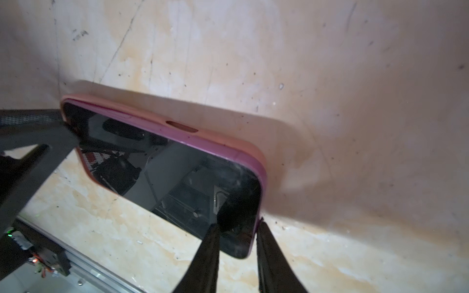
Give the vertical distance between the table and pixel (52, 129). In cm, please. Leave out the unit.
2.5
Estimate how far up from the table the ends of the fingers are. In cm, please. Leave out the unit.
1.9
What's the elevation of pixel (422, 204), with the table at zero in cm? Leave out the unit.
0.0
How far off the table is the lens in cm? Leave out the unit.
8.1
